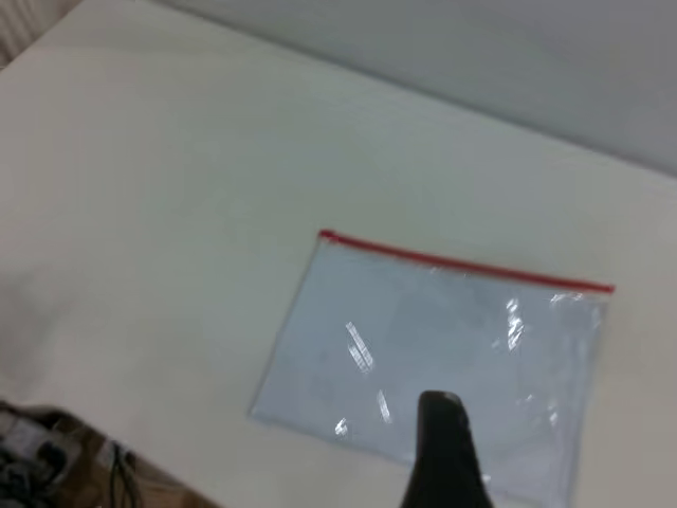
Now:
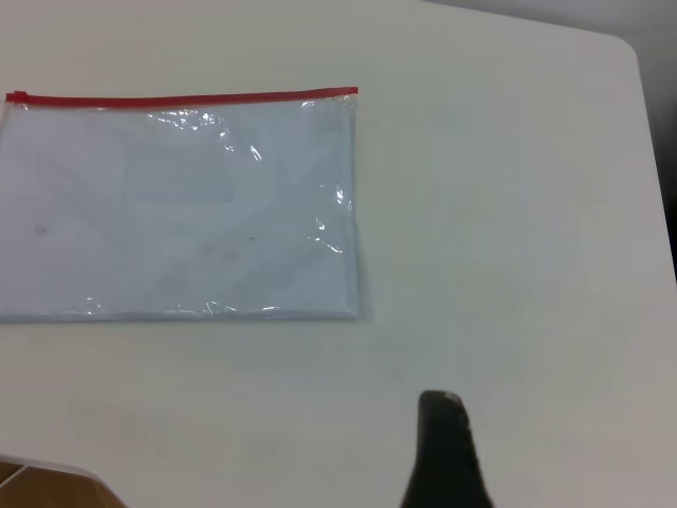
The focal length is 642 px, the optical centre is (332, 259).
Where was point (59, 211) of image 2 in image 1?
[339, 343]
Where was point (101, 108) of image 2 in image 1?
[389, 257]
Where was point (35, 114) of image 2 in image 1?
[339, 252]
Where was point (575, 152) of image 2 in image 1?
out of view
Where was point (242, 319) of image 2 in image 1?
hidden
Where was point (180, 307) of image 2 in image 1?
[409, 458]
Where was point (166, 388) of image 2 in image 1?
out of view
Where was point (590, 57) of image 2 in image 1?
out of view
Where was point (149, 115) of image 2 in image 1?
[425, 271]
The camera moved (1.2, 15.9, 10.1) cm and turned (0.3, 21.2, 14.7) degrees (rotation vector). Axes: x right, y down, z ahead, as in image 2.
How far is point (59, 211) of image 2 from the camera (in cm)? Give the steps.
Same point in image 1: (339, 343)
Lens distortion: small
With the camera's turn undone = (339, 343) rotated by (-0.3, -21.2, -14.7) degrees = (118, 379)
Disparity in y = 379 - 211 = 168 px
Pixels from centre = 379 - 259 = 120 px
Depth = (focal length × move down - pixels from centre × move ahead) / disparity = (642 × 15.9 - 120 × 10.1) / 168 = (10207.8 - 1212) / 168 = 8995.8 / 168 = 53.5 cm
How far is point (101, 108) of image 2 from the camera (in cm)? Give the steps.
Same point in image 1: (389, 257)
Lens distortion: small
With the camera's turn undone = (389, 257) rotated by (-0.3, -21.2, -14.7) degrees = (147, 277)
Disparity in y = 277 - 108 = 169 px
Pixels from centre = 277 - 259 = 18 px
Depth = (focal length × move down - pixels from centre × move ahead) / disparity = (642 × 15.9 - 18 × 10.1) / 169 = (10207.8 - 181.8) / 169 = 10026 / 169 = 59.3 cm
